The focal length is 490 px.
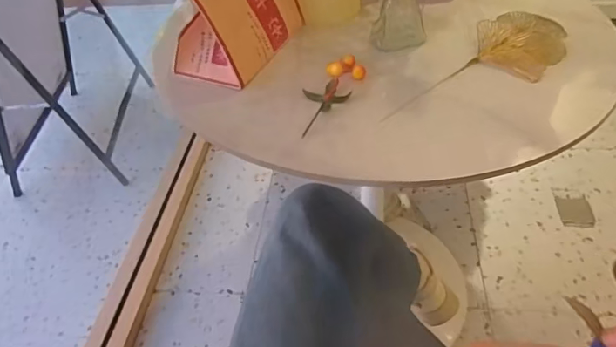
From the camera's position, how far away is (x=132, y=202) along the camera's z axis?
153.7 cm

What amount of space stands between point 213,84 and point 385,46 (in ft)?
0.820

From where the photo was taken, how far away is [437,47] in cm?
69.8

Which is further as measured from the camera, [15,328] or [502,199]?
[502,199]

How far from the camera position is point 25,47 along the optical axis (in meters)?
1.629

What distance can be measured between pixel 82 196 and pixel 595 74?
1461mm

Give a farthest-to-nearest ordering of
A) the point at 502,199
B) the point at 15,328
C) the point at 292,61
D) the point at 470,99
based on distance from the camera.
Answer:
the point at 502,199
the point at 15,328
the point at 292,61
the point at 470,99

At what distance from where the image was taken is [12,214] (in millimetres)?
1557

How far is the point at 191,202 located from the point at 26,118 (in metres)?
0.582

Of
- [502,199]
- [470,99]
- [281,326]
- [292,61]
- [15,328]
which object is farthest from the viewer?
[502,199]

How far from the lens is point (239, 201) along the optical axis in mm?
1501

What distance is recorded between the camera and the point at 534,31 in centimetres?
71.5

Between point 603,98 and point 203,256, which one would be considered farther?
point 203,256

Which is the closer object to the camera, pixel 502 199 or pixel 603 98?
pixel 603 98

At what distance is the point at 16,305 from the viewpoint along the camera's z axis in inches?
51.18

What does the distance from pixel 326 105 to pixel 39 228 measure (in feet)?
4.133

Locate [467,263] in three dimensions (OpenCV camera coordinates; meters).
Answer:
(0.419, 0.236, 1.300)

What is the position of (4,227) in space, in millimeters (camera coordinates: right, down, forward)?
(-939, 168, 1527)

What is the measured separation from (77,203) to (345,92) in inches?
48.53

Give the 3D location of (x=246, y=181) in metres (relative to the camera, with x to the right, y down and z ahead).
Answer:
(-0.195, 0.025, 1.553)

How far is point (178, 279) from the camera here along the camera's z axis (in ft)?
4.258

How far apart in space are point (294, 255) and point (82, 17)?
1.877m

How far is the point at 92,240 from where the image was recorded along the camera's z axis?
1.433 meters
